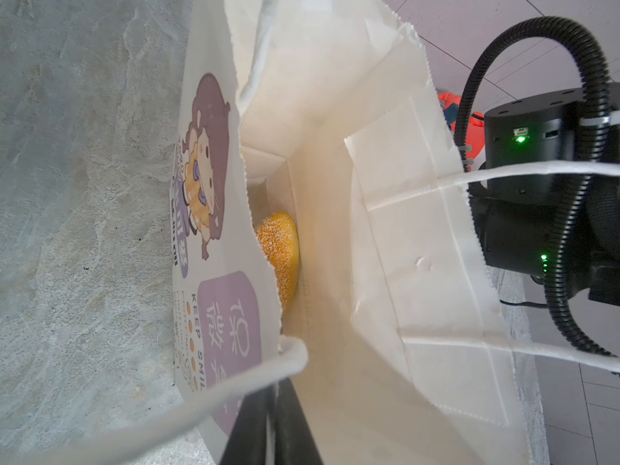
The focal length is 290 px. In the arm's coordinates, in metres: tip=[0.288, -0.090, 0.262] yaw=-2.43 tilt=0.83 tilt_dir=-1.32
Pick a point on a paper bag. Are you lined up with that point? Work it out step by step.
Paper bag: pixel (384, 265)
Where the gripper would land if it went straight down: (226, 362)
Error right in the picture ≈ 0.126 m
Error up in the picture ≈ 0.048 m
Picture right, in the arm's axes = (cos(yaw), sin(yaw)) = (cos(-2.43), sin(-2.43)) = (-0.757, -0.653)
Picture up, in the arm's axes = (-sin(yaw), cos(yaw)) = (0.653, -0.757)
Move = error right × picture right + error up × picture up = 0.126 × (-0.757, -0.653) + 0.048 × (0.653, -0.757) = (-0.064, -0.119) m
New position = tip + move = (0.288, -0.090) + (-0.064, -0.119) = (0.224, -0.209) m
Distance to move = √((-0.064)² + (-0.119)²) = 0.135 m
Lined up (within 0.02 m)? 0.135 ≥ 0.02, so no
